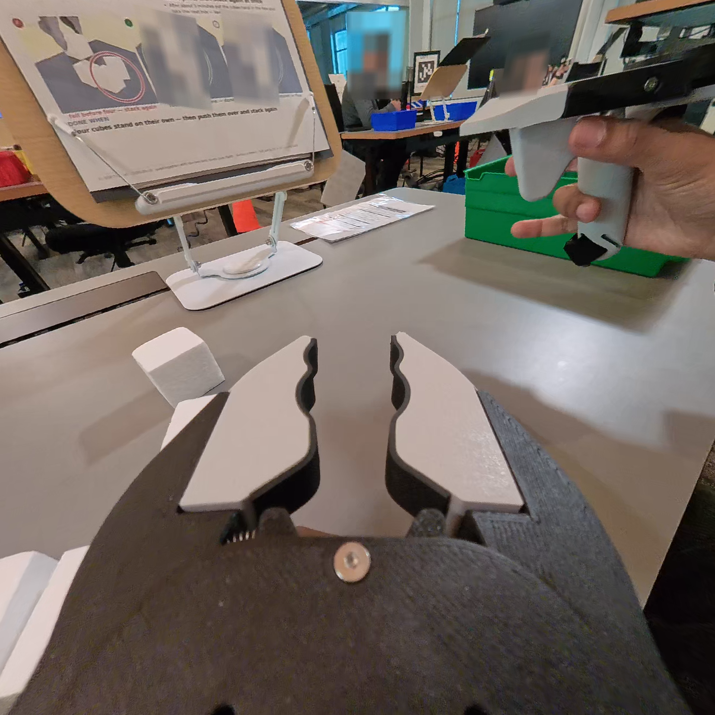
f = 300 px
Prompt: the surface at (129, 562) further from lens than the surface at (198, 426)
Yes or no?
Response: No.

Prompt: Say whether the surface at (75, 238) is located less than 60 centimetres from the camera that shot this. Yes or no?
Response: No.

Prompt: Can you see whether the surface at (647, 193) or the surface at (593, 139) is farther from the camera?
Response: The surface at (647, 193).

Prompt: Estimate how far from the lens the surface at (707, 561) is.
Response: 20.9 centimetres.

